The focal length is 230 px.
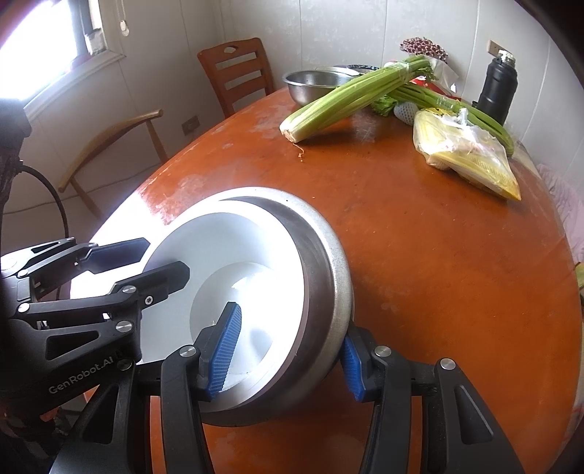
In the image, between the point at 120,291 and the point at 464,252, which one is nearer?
the point at 120,291

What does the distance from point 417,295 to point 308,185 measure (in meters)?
0.17

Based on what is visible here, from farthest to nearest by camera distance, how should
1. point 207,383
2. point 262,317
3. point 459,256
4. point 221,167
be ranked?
point 221,167 > point 459,256 > point 262,317 > point 207,383

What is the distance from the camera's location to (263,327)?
0.12 meters

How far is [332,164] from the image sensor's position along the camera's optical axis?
0.28 metres

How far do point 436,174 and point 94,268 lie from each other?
413 millimetres

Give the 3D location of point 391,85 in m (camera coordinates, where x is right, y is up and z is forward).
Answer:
(0.191, 0.302, 0.300)

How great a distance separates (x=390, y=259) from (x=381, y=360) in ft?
0.49

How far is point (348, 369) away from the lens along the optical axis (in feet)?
0.27

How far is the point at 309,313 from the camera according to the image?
91 millimetres

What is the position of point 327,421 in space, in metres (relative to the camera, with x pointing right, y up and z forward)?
(0.030, -0.128, 0.130)

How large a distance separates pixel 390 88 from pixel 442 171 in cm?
18.4

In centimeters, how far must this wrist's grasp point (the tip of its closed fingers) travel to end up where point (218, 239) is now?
6.2

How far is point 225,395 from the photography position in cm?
7.4

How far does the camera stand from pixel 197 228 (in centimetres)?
12.7

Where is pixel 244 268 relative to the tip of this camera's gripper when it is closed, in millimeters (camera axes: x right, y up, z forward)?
(-29, 25, 14)

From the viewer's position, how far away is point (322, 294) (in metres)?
0.10

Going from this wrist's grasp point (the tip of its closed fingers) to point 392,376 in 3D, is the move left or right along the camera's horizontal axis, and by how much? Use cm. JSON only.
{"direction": "right", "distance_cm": 3.4}

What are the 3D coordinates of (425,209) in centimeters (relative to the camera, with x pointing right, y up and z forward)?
(16.8, 4.9, 23.7)

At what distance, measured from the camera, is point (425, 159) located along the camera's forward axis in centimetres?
29.5

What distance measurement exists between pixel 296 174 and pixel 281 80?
3.544 feet

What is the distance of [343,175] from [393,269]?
0.14m

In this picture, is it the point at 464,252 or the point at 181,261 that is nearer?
the point at 181,261

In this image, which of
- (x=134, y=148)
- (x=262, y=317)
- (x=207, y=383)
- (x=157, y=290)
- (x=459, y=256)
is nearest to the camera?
(x=207, y=383)

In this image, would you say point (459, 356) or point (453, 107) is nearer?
point (459, 356)

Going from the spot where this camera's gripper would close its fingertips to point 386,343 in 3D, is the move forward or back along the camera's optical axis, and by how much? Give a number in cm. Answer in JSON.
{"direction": "forward", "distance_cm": 3.1}

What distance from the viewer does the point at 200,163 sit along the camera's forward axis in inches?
12.03
